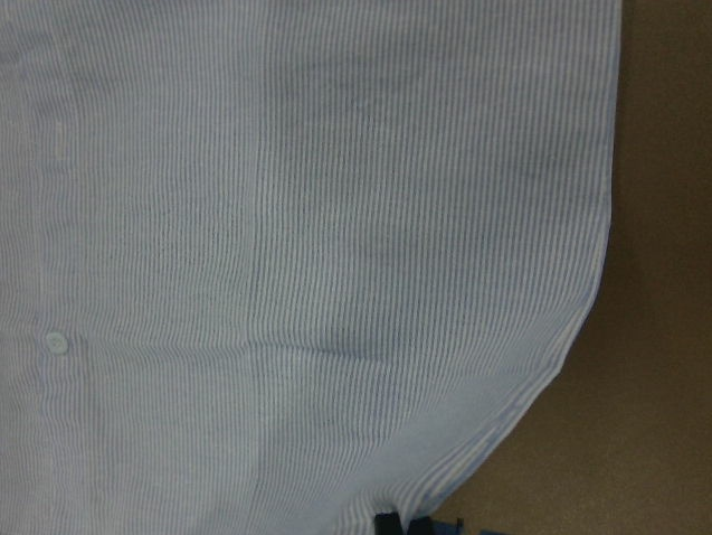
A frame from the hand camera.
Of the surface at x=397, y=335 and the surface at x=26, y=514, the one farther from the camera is the surface at x=26, y=514.
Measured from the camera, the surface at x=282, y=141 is 23.9 centimeters away.
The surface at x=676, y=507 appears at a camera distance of 21.9 centimeters.
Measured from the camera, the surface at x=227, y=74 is 24.0 centimeters away.
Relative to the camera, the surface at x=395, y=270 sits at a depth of 23.4 centimeters.
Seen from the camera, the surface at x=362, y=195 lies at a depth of 23.4 centimeters.
